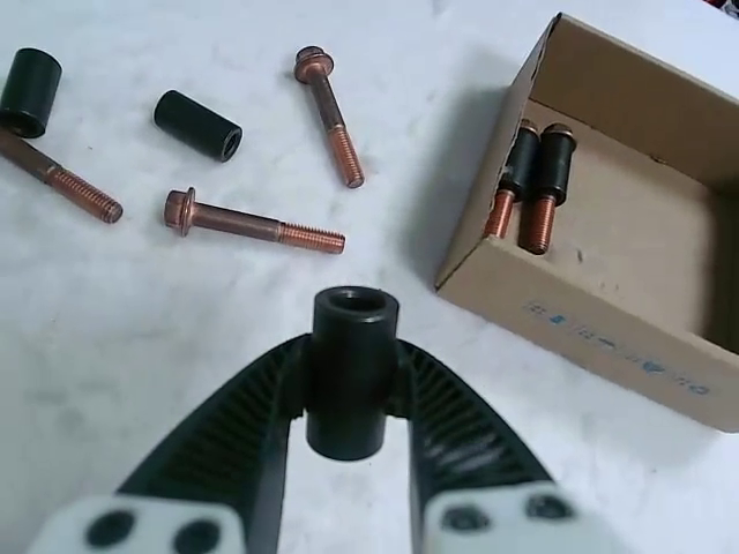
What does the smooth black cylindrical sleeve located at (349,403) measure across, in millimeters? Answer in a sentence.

Edge to edge, the smooth black cylindrical sleeve located at (349,403) spans 21 millimeters.

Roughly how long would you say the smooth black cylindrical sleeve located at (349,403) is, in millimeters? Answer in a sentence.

The real-world length of the smooth black cylindrical sleeve located at (349,403) comes to approximately 42 millimeters.

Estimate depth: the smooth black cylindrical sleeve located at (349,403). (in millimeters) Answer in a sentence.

The camera sees the smooth black cylindrical sleeve located at (349,403) at a depth of 121 millimeters.

